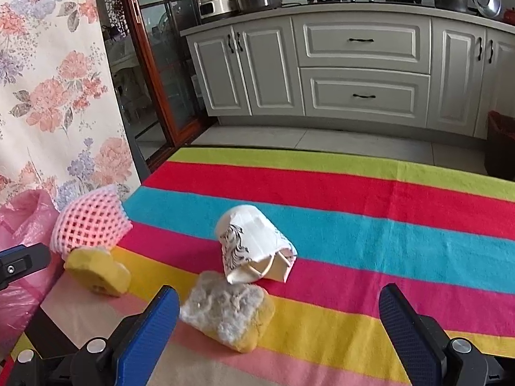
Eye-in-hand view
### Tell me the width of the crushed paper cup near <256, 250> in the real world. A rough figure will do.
5cm.

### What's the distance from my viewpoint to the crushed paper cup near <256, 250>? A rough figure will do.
19cm.

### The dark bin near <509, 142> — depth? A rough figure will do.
96cm.

